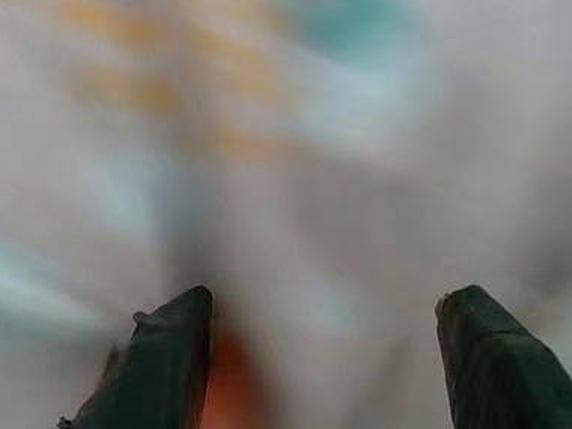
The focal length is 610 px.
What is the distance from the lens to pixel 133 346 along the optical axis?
8.2cm

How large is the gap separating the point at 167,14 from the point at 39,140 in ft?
0.089

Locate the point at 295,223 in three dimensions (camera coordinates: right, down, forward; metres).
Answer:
(0.002, 0.002, 0.100)

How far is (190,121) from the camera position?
93mm

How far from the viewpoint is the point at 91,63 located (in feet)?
0.292

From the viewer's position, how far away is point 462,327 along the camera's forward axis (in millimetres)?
83

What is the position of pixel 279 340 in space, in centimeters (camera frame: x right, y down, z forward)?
(-0.1, 1.9, 9.1)

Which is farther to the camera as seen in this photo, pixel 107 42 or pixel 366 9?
pixel 366 9

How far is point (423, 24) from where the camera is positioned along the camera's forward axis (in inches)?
4.66

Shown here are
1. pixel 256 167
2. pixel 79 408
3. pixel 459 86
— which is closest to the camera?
pixel 79 408

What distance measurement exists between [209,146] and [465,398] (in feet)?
0.177

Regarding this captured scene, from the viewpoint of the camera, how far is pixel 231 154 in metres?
0.095

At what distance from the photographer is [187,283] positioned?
108 mm

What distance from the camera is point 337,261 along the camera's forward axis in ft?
0.333

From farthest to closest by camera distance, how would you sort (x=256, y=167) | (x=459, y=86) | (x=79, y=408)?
(x=459, y=86) → (x=256, y=167) → (x=79, y=408)

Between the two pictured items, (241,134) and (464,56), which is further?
(464,56)

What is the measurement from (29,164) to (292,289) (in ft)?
0.139

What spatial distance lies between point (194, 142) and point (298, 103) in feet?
0.065

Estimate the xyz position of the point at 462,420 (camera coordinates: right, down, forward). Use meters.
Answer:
(0.027, 0.032, 0.095)

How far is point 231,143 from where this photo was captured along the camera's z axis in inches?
3.76

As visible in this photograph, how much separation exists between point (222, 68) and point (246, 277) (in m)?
0.033
